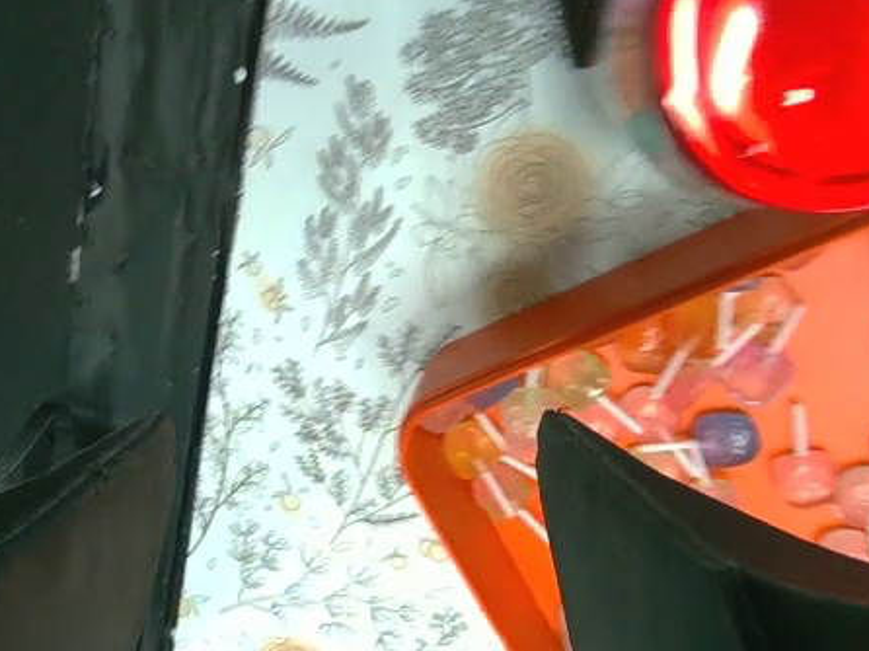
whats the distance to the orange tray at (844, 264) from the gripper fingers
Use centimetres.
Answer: Distance is 19.8 centimeters.
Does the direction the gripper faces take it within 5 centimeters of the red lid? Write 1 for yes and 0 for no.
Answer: 0
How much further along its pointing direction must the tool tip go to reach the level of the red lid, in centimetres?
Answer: Something like 3.5 centimeters.
